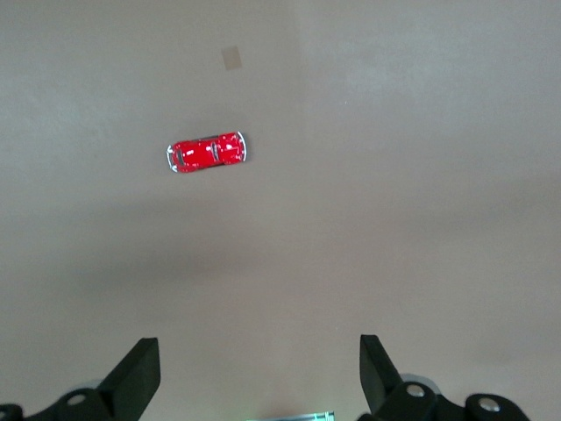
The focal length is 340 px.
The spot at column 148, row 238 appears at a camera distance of 21.8 in.
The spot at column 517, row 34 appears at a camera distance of 19.3 in.
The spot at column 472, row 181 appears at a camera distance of 21.4 in.
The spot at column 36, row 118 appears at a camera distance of 19.8 in.
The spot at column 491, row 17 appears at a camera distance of 19.1 in.
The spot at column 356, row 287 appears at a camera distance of 23.1 in.
